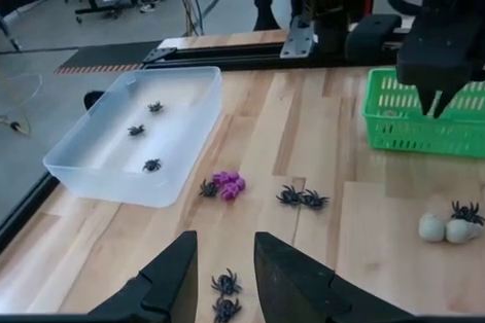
Prompt: How far would the fingers have to move in a straight line to touch the spider at (x=468, y=213)?
Response: I estimate 0.335m.

